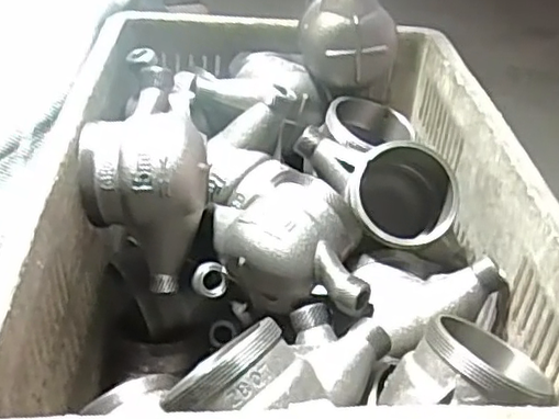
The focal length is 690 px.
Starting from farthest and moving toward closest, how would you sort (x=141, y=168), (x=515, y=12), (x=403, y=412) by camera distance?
1. (x=515, y=12)
2. (x=141, y=168)
3. (x=403, y=412)

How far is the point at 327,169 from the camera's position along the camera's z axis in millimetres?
537

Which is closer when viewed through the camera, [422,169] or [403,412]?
[403,412]

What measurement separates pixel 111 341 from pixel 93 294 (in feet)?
0.175

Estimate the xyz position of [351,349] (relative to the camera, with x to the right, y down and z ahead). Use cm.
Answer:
(4.3, 8.3, 40.5)

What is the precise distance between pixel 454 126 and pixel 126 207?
28.9 centimetres

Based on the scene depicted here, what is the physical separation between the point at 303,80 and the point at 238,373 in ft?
1.096

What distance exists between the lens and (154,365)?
543 mm

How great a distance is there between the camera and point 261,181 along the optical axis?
21.64 inches

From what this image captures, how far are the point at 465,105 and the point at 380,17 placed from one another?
0.345ft

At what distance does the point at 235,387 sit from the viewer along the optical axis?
35.3 cm

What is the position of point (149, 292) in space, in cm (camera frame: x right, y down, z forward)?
(-9.7, 6.2, 51.7)

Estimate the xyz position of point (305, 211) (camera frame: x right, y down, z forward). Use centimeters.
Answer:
(1.9, 0.1, 48.3)

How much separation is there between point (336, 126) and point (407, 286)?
16.2 cm

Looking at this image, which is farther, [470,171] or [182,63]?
[182,63]

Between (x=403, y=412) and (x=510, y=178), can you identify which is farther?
(x=510, y=178)

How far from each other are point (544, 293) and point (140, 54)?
1.265 feet

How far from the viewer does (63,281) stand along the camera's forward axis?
0.433 m

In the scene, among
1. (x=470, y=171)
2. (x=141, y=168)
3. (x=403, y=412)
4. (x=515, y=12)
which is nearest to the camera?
(x=403, y=412)

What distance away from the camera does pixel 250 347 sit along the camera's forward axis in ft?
1.191

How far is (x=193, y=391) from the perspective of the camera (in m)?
0.353

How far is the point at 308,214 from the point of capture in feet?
1.578

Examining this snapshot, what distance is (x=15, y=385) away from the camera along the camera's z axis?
0.339 meters
